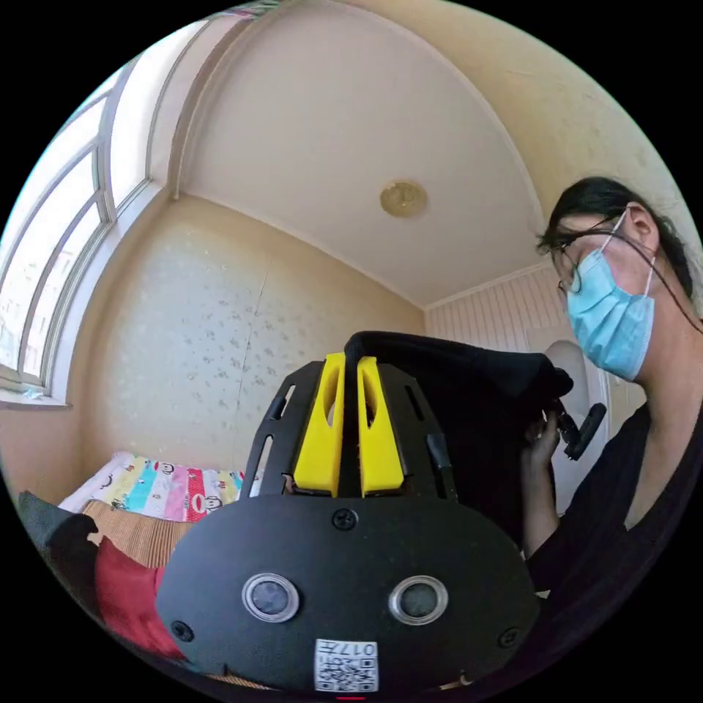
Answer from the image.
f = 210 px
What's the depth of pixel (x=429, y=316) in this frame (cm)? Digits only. 346.2
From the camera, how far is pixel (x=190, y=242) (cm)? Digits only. 135.7
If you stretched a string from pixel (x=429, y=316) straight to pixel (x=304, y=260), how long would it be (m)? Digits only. 2.321
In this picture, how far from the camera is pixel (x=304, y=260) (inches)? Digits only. 85.8
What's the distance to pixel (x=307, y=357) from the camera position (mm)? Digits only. 2016
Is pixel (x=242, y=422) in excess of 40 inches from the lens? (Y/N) Y
